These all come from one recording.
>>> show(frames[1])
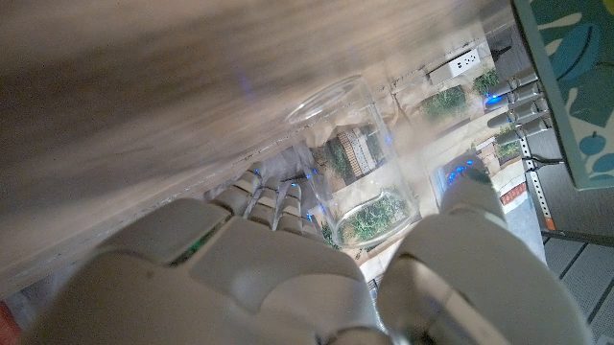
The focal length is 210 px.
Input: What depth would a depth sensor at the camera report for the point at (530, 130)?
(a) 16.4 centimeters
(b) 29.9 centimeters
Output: (b) 29.9 centimeters
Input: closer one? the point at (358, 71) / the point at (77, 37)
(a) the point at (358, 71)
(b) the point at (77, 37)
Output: (b) the point at (77, 37)
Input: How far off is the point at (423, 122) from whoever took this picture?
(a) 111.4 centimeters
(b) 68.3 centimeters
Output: (b) 68.3 centimeters
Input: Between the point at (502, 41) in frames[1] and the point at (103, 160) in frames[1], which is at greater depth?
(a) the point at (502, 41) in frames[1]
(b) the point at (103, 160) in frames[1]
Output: (a) the point at (502, 41) in frames[1]
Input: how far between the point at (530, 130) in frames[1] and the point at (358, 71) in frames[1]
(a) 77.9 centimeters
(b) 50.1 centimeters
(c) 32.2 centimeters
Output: (c) 32.2 centimeters
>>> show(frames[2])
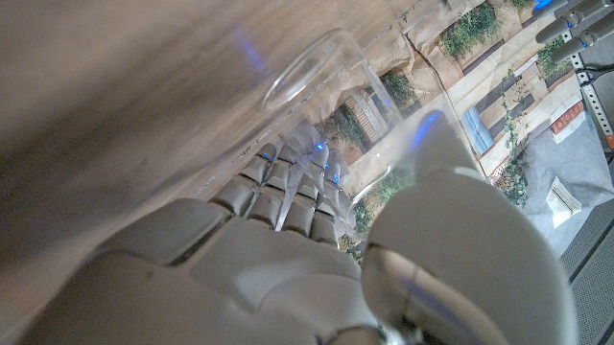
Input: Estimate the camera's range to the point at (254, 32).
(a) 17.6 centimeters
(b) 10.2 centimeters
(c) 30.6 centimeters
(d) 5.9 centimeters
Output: (d) 5.9 centimeters
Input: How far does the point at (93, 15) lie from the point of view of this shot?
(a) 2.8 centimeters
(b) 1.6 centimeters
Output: (a) 2.8 centimeters
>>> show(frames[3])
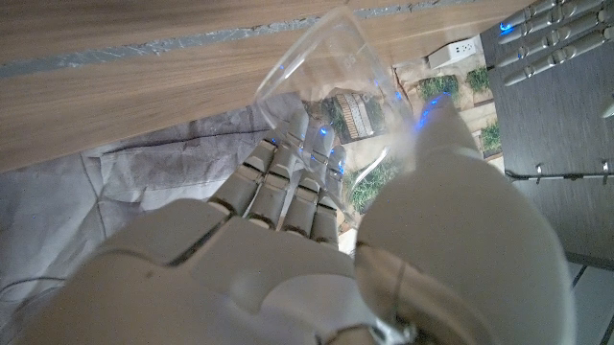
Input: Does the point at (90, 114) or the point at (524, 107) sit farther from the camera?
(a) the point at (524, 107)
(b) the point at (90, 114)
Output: (a) the point at (524, 107)
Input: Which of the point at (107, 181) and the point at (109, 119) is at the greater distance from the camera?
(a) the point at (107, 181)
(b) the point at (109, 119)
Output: (a) the point at (107, 181)
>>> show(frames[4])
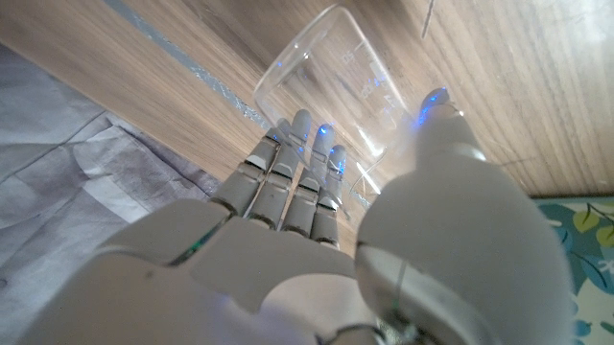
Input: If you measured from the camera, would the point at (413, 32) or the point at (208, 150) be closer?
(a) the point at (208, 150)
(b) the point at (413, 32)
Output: (b) the point at (413, 32)
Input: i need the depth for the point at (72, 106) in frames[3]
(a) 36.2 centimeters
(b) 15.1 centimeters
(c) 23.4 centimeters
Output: (c) 23.4 centimeters
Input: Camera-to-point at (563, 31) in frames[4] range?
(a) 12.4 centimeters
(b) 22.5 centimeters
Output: (a) 12.4 centimeters
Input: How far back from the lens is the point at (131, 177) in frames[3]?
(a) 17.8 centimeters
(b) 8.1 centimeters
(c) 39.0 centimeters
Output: (c) 39.0 centimeters
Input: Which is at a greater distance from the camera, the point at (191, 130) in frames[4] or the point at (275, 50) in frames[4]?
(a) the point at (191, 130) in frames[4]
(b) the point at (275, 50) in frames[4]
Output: (a) the point at (191, 130) in frames[4]
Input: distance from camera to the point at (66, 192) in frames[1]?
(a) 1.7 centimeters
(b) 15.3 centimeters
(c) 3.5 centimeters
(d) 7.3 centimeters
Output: (d) 7.3 centimeters
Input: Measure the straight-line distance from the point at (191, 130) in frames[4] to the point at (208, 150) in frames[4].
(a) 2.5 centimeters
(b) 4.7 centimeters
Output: (b) 4.7 centimeters
